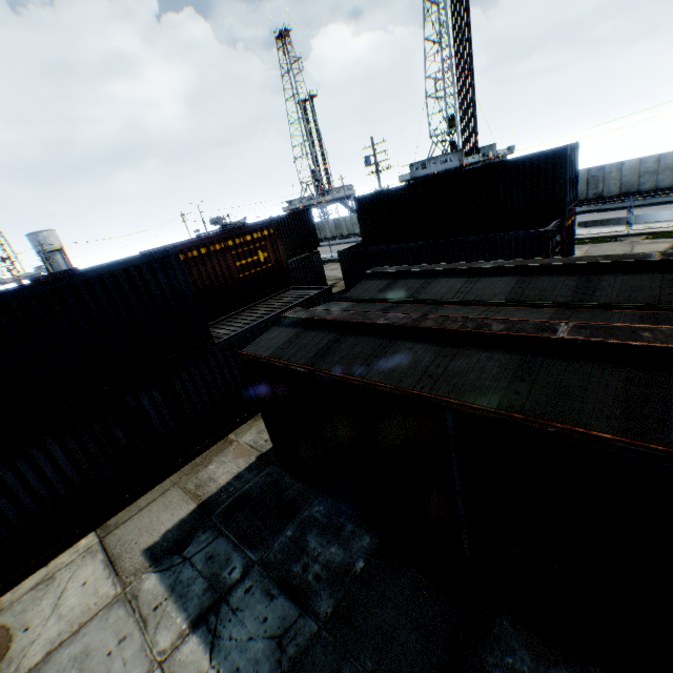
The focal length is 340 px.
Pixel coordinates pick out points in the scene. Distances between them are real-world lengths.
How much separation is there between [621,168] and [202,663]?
4200cm

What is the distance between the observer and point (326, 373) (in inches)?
231

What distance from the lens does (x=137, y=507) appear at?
29.5 feet

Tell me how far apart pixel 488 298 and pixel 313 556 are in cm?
634

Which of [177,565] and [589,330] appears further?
[177,565]

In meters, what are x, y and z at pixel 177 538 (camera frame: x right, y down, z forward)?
(-3.66, 4.65, 7.73)

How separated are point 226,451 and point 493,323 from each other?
28.0 ft

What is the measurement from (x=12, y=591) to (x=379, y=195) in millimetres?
22716

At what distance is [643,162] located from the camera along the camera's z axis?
28.9 m

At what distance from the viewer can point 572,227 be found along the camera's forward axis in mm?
17344

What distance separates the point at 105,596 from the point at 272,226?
41.9ft

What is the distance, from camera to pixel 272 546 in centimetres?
699

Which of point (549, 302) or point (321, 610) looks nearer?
point (321, 610)

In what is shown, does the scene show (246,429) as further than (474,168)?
No

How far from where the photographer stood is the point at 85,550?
804 cm

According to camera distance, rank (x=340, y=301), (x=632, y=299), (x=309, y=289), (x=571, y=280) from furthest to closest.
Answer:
(x=309, y=289) > (x=340, y=301) > (x=571, y=280) > (x=632, y=299)

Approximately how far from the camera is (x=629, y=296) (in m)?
5.73

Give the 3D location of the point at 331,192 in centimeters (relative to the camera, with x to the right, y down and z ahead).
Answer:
(-92, -2781, 6519)

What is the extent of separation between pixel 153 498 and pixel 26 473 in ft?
9.37

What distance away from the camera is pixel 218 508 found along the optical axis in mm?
8281

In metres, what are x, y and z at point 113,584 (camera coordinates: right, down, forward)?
(-4.68, 5.19, 7.05)

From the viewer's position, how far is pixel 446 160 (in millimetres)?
42094

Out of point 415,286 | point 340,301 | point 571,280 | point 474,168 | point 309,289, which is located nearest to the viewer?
point 571,280
